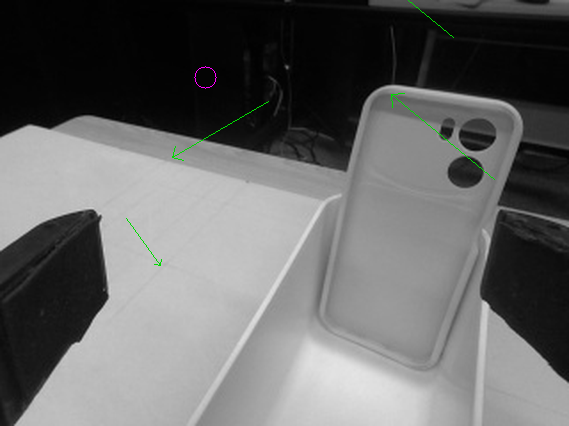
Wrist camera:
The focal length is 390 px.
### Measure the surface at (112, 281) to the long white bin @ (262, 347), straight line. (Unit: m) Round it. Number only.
0.2

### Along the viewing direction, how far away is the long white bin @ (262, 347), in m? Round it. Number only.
0.2

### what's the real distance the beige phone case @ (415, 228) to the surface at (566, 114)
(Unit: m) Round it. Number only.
1.6

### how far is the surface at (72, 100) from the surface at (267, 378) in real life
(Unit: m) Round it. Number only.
1.5

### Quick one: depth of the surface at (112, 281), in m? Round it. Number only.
0.3

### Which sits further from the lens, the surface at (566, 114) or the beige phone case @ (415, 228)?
surface at (566, 114)

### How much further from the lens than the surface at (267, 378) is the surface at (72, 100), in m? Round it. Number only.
1.2

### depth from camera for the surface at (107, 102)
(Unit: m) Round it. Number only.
1.5

